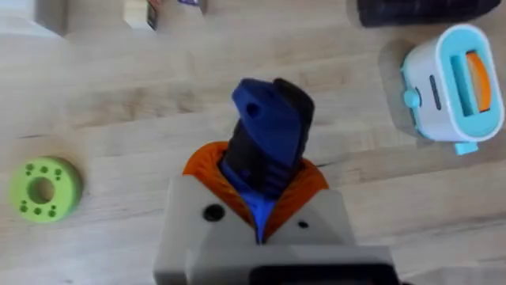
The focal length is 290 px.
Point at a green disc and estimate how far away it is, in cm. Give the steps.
Location: (46, 185)
Edges: (45, 157), (45, 222)
Size in the image = 222 - 157 = 65 px
Real size: about 8.9 cm
Depth = focal length * real size / size in the image = 290 * 8.9 / 65 = 39.7 cm
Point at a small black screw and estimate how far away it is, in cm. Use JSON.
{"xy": [213, 214], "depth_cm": 12.8}
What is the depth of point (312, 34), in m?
0.419
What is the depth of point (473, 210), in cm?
43.3
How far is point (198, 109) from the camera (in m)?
0.418
